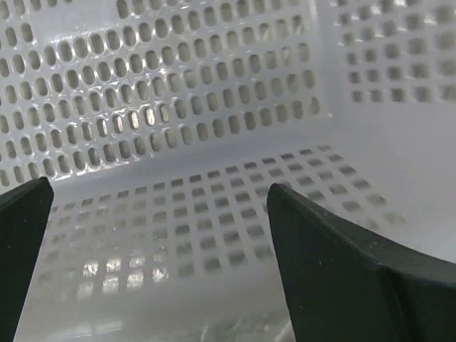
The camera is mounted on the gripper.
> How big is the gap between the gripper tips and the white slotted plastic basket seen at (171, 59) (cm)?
10.9 cm
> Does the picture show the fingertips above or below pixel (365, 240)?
above
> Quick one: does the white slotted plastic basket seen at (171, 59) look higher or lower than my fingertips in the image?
higher
